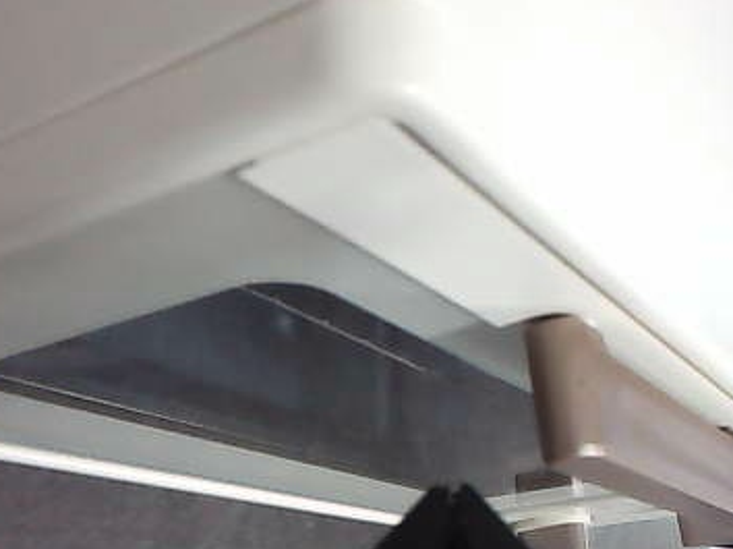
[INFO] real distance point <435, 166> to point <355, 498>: 25.2cm
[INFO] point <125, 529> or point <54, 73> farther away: point <125, 529>
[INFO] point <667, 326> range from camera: 18.3cm
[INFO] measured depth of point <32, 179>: 13.6cm
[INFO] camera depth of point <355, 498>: 35.8cm
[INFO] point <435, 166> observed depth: 12.8cm
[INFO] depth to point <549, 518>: 39.4cm
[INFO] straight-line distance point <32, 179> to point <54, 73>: 1.5cm
